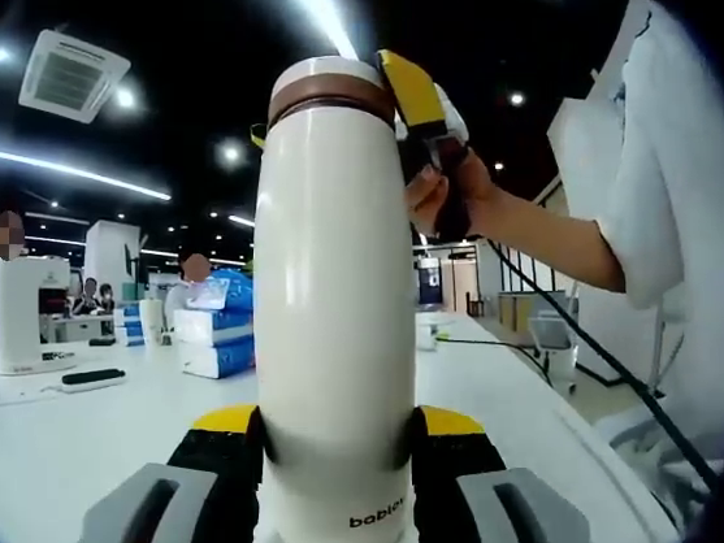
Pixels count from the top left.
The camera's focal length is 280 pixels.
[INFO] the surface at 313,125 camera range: 3.5 in
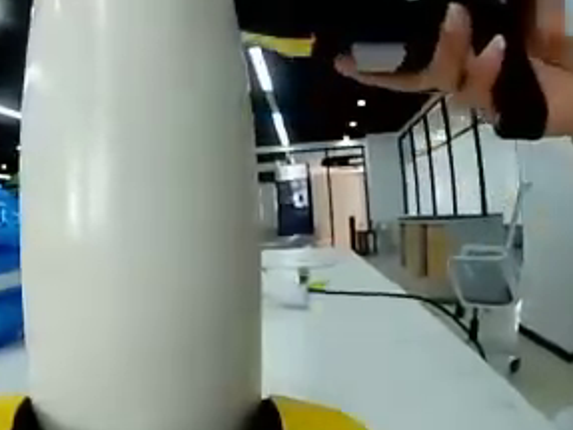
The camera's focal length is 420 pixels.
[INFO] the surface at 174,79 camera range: 3.3 in
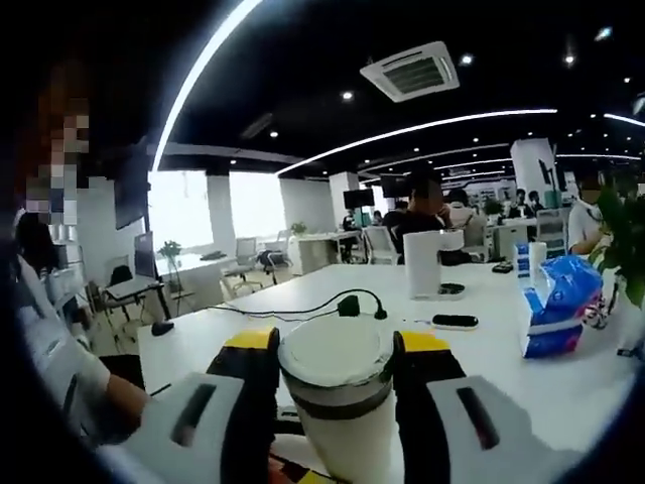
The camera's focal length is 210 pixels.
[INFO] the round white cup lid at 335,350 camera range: 3.3 in
